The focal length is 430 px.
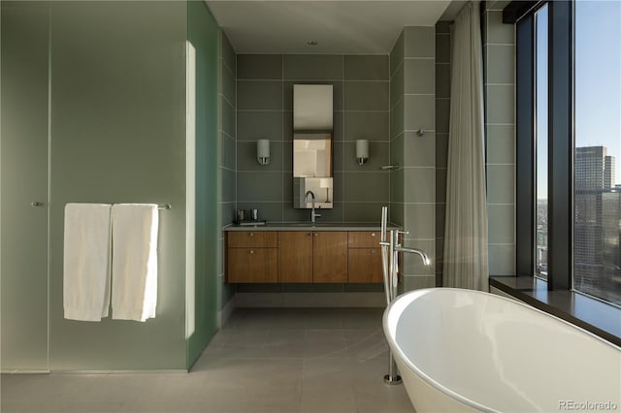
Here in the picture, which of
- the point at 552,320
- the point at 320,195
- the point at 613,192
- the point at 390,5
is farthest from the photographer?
the point at 320,195

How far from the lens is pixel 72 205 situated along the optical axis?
2.68 m

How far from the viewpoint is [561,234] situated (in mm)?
2988

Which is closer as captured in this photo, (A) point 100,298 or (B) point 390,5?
(A) point 100,298

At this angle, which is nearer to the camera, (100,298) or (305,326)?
(100,298)

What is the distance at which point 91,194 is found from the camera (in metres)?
2.74

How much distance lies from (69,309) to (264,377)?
1.27 m

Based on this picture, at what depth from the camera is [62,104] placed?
108 inches

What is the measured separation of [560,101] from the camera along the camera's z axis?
2.96 metres

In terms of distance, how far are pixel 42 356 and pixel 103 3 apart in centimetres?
226

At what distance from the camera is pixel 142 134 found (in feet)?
9.00

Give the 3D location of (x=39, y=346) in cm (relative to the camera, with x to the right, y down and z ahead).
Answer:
(-172, 89, 276)

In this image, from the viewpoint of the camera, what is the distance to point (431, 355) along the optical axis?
2369mm

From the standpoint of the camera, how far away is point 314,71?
440cm

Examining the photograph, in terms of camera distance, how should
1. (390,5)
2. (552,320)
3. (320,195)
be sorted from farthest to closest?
(320,195) > (390,5) > (552,320)

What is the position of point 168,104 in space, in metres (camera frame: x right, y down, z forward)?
(-0.90, -0.65, 2.74)

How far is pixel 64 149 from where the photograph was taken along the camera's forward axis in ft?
9.00

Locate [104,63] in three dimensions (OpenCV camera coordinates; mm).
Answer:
(-1296, -900, 2734)

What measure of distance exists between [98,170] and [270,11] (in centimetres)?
180

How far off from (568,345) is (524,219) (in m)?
1.84

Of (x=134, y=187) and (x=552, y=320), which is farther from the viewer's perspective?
(x=134, y=187)

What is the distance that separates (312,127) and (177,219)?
78.4 inches

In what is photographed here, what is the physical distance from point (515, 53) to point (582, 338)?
8.34 ft
